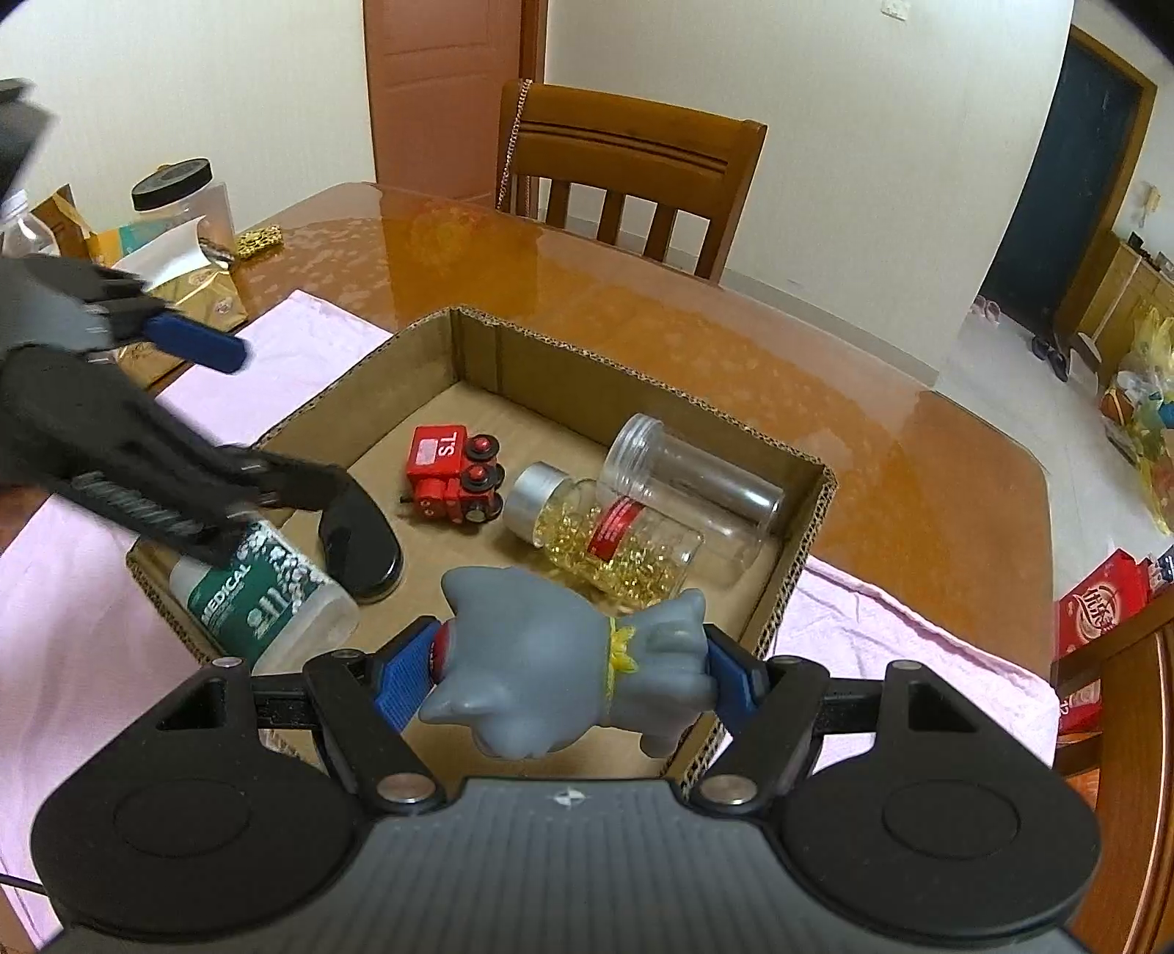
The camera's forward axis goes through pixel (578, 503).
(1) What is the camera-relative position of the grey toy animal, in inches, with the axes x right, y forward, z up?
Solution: (-0.3, 4.4, -1.4)
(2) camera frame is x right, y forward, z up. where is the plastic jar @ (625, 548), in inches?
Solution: (1.0, 9.5, -0.8)
